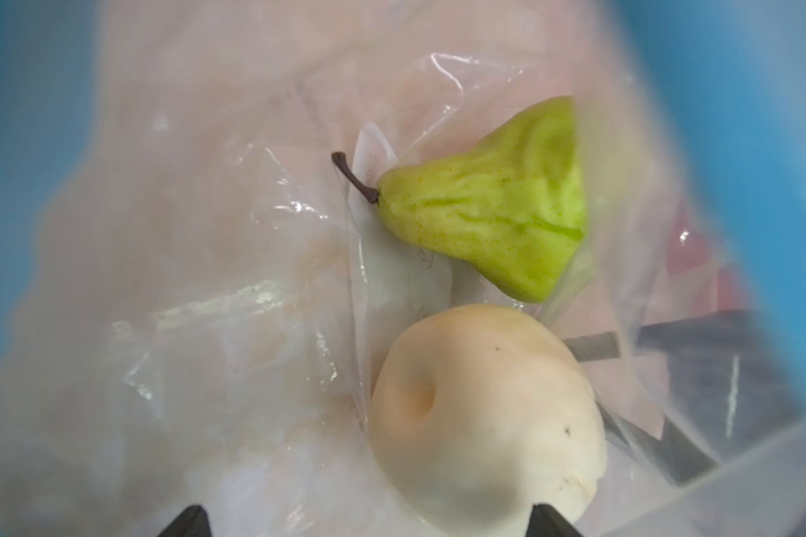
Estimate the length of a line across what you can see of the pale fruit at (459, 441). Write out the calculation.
Real size ≈ 6.6 cm
Edge pixels: (391, 481), (582, 372)
Size in the image = sqrt((582 - 391)^2 + (481 - 372)^2) = 220 px
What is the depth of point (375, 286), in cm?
15.4
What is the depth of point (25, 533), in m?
0.092
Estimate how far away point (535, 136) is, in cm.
12.9
